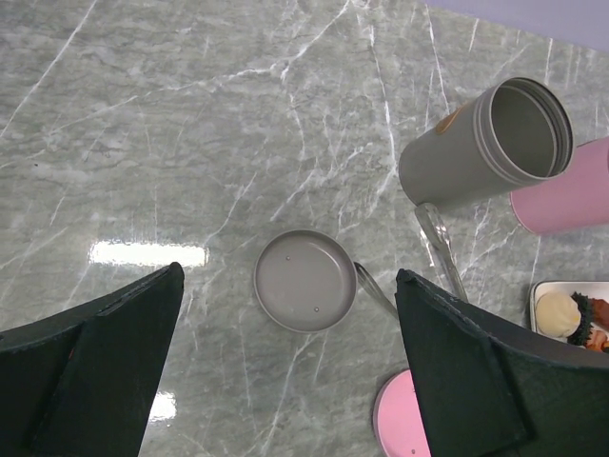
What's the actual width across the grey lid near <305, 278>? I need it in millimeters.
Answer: About 115 mm.
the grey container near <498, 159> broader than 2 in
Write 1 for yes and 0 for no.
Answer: 1
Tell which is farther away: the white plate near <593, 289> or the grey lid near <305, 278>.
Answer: The white plate.
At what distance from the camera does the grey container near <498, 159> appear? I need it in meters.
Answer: About 0.341 m.
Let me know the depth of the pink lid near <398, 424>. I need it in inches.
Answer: About 16.5 in.
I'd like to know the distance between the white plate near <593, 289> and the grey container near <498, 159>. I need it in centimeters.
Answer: About 33.4 cm.
